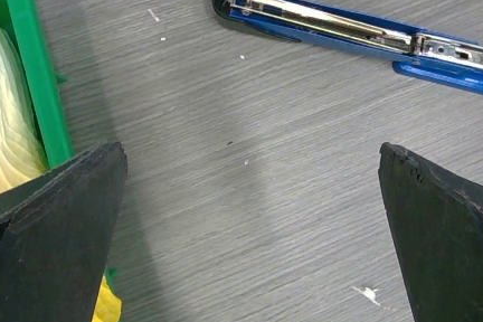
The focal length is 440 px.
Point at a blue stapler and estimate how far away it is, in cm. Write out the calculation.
Location: (427, 55)
Edge pixels: (398, 73), (411, 24)
Size in pixels = sqrt((411 - 398)^2 + (73 - 24)^2) = 51 px
Actual size ≈ 3.6 cm
Distance from the camera = focal length * actual size / size in pixels = 440 * 3.6 / 51 = 31.1 cm
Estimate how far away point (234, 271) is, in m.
0.291
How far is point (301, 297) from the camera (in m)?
0.295
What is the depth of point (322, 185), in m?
0.305
